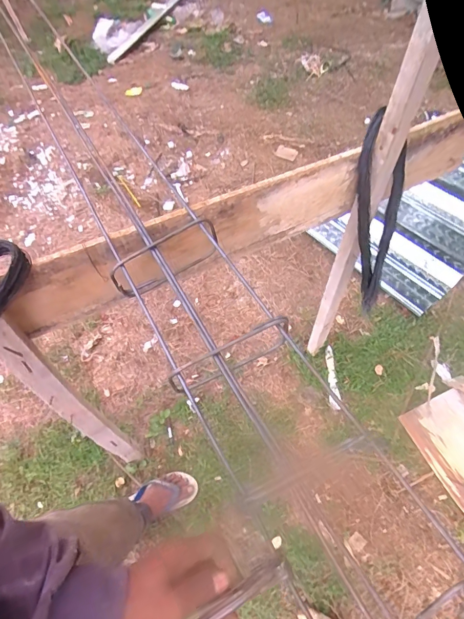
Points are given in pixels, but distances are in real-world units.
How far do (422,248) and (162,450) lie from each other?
127.2 centimetres

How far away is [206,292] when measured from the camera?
1.579m

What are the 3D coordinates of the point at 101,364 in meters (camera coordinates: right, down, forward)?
(-0.483, 0.202, 1.446)

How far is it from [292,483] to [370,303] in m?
0.620

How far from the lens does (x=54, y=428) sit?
1.305 metres

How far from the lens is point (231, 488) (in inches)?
47.01

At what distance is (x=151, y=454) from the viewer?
1269 millimetres

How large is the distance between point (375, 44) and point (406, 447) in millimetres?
2278

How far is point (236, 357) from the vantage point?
142.3cm

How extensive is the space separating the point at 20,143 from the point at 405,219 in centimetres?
198.5

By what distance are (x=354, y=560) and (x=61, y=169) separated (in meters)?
2.001

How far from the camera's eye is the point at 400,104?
0.631m

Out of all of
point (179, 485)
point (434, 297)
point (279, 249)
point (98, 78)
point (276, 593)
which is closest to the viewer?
point (276, 593)

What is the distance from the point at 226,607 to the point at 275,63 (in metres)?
2.645

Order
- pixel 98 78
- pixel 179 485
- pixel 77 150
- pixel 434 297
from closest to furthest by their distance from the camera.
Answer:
pixel 179 485 < pixel 434 297 < pixel 77 150 < pixel 98 78

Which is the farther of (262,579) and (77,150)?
(77,150)

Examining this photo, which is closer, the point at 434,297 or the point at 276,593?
the point at 276,593

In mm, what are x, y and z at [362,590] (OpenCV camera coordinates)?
(349, 747, 1041)

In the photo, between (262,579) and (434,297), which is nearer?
(262,579)

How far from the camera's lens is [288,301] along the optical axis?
1.521 meters

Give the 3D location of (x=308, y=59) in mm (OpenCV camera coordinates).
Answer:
(452, -1484, 2321)

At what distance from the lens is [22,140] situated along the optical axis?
208.6 centimetres

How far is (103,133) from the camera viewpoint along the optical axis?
2.073 meters
